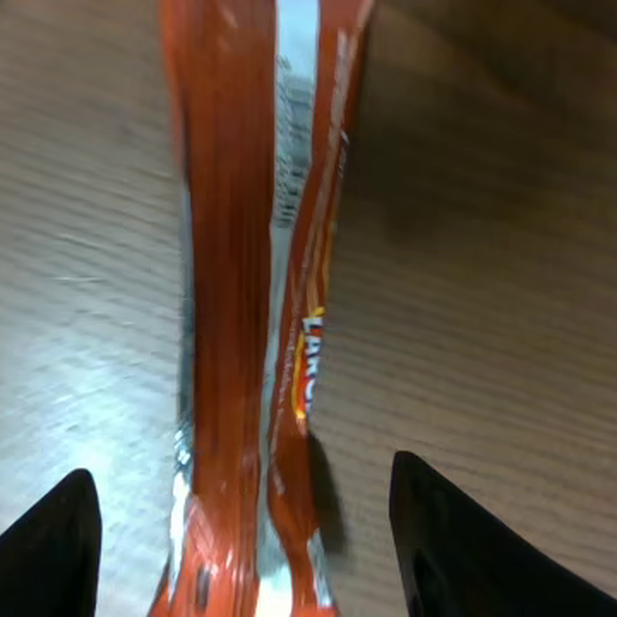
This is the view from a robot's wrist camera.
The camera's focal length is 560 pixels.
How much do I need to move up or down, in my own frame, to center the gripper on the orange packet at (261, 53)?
Go 2.8 inches up.
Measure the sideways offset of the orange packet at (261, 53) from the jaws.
Close to 0.3 inches right.
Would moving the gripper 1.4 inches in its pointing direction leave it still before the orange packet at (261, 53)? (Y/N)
Y
